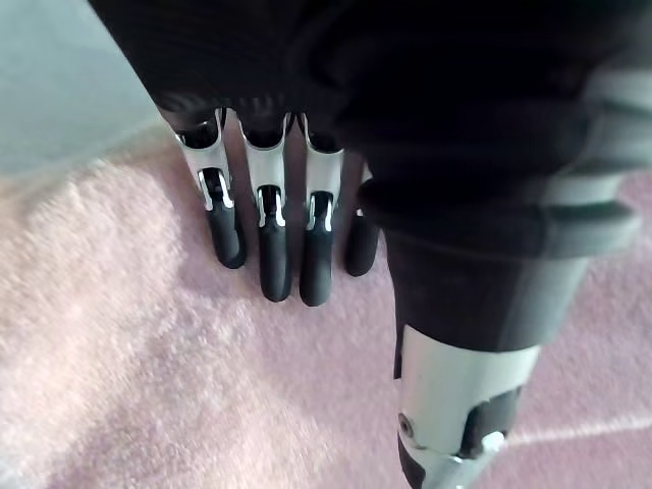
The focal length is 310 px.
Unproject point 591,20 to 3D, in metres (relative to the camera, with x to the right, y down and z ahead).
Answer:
(0.033, -0.030, 0.038)

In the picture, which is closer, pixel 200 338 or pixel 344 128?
pixel 344 128

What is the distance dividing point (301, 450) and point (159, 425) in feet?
0.221

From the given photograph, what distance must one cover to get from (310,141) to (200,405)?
0.130 metres

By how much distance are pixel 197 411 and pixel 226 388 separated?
0.053 ft

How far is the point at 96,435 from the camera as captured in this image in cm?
13.8

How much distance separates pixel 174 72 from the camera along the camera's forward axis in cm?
6.5

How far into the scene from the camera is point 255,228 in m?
0.142

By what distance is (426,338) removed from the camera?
0.231ft

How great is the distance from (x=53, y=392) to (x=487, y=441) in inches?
6.87

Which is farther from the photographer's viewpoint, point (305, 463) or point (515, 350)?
point (305, 463)

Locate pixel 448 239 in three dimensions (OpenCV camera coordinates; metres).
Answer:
(0.021, -0.003, 0.056)

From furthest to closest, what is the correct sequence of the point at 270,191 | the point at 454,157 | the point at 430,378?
the point at 270,191
the point at 430,378
the point at 454,157

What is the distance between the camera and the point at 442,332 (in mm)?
67

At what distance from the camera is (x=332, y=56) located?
53 millimetres

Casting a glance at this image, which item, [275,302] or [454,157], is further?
[275,302]

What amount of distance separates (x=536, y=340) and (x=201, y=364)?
0.138 meters

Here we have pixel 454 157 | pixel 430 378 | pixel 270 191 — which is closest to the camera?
pixel 454 157

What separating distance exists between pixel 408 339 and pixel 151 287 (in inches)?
4.91

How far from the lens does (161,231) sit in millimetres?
144

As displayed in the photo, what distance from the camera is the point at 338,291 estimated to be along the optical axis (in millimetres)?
150

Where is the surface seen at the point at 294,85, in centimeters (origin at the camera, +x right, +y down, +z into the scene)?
(-0.8, -3.5, 6.2)

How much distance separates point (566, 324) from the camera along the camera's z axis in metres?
0.142
